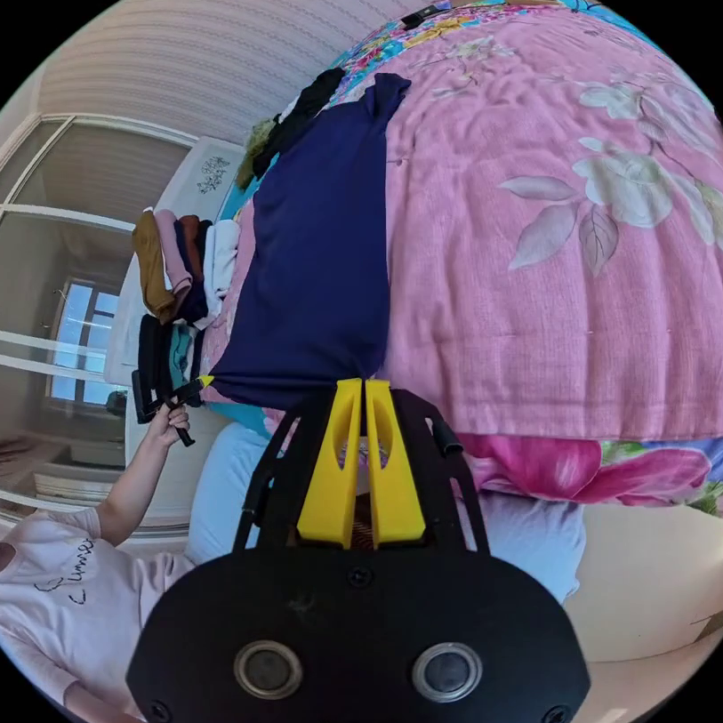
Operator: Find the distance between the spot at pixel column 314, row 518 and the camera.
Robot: 2.3 in
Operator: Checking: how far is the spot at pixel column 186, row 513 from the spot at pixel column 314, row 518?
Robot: 78.2 in
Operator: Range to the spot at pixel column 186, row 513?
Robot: 50.3 in
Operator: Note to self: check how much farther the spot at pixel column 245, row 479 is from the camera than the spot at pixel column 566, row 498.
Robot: 13.6 in
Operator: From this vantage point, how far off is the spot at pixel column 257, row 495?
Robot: 2.5 in
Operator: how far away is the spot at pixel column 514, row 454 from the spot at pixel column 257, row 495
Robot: 6.2 in
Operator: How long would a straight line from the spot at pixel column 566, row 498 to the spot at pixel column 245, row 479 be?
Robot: 21.9 in
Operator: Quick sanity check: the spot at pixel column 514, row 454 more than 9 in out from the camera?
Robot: nope
